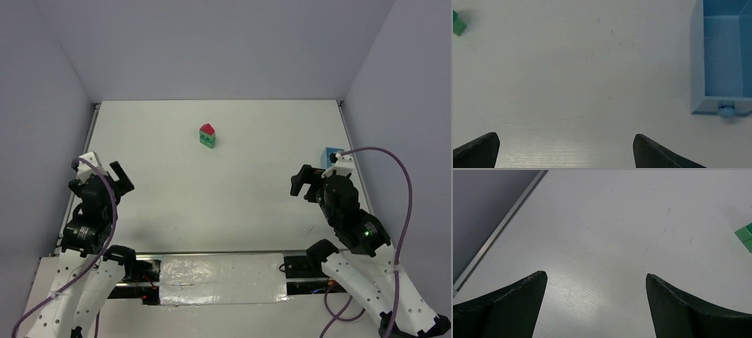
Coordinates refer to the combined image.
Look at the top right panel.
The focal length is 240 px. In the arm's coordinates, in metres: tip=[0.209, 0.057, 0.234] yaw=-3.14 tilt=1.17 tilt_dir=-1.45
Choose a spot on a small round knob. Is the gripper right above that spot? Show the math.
Small round knob: pixel (725, 111)
Going straight down, the gripper lands at: (608, 162)
Error right in the picture ≈ 0.155 m
Error up in the picture ≈ 0.061 m
Picture right, in the arm's axes = (cos(yaw), sin(yaw)) = (cos(-3.14), sin(-3.14)) = (-1.000, -0.002)
Picture up, in the arm's axes = (-sin(yaw), cos(yaw)) = (0.002, -1.000)
Move = error right × picture right + error up × picture up = 0.155 × (-1.000, -0.002) + 0.061 × (0.002, -1.000) = (-0.155, -0.061) m
Goal = tip + move = (0.209, 0.057) + (-0.155, -0.061) = (0.054, -0.004) m
Length of the move = √((-0.155)² + (-0.061)²) = 0.167 m
Lined up (within 0.02 m)? 0.167 ≥ 0.02, so no
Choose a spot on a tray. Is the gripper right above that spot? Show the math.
Tray: pixel (728, 44)
Going straight down, the gripper lands at: (608, 162)
Error right in the picture ≈ 0.183 m
Error up in the picture ≈ 0.168 m
Picture right, in the arm's axes = (cos(yaw), sin(yaw)) = (cos(-3.14), sin(-3.14)) = (-1.000, -0.002)
Picture up, in the arm's axes = (-sin(yaw), cos(yaw)) = (0.002, -1.000)
Move = error right × picture right + error up × picture up = 0.183 × (-1.000, -0.002) + 0.168 × (0.002, -1.000) = (-0.183, -0.168) m
Goal = tip + move = (0.209, 0.057) + (-0.183, -0.168) = (0.026, -0.111) m
Length of the move = √((-0.183)² + (-0.168)²) = 0.248 m
Lined up (within 0.02 m)? 0.248 ≥ 0.02, so no
